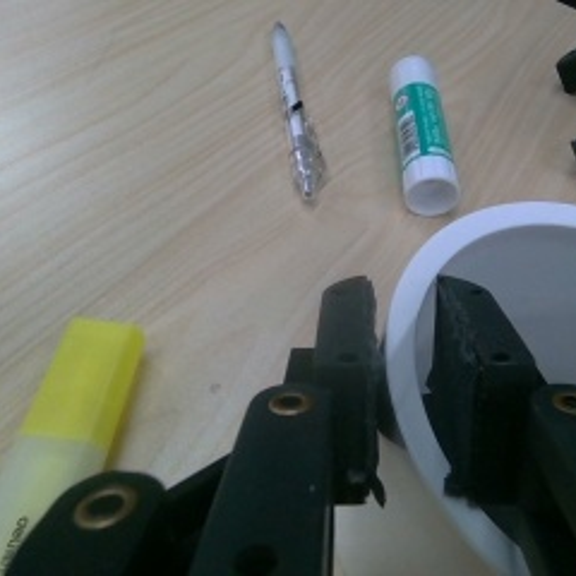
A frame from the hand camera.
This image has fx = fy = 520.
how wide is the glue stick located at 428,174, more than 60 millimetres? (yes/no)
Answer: No.
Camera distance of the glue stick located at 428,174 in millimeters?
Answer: Approximately 232 millimetres.
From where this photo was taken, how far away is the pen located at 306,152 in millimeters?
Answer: Approximately 247 millimetres.
